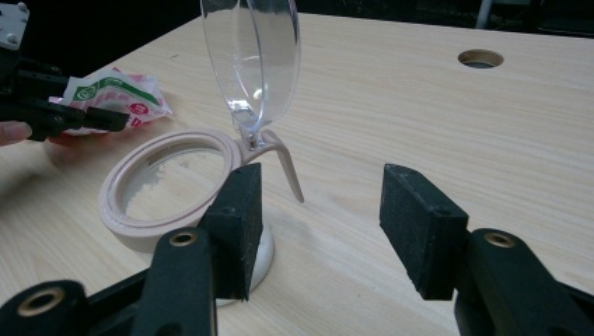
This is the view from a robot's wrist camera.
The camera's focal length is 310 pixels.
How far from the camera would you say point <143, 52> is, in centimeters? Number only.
55
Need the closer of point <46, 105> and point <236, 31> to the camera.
point <236, 31>
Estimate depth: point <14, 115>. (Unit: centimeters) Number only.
26
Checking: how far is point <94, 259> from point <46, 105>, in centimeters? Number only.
15
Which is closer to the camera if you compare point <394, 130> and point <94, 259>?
point <94, 259>
